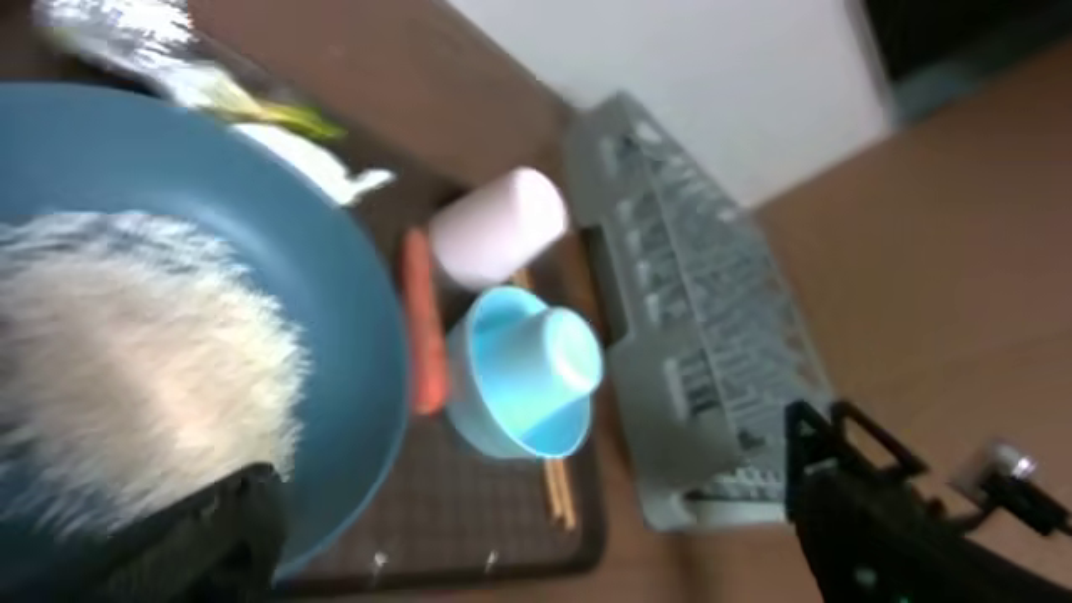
| deeper of the small light-blue bowl at column 481, row 394 and the white cup at column 505, row 223 | the white cup |
| width of the white cup at column 505, row 223 | 0.065 m |
| the dark-blue bowl at column 106, row 151 camera range | 0.226 m |
| the white cup at column 505, row 223 major axis length | 0.103 m |
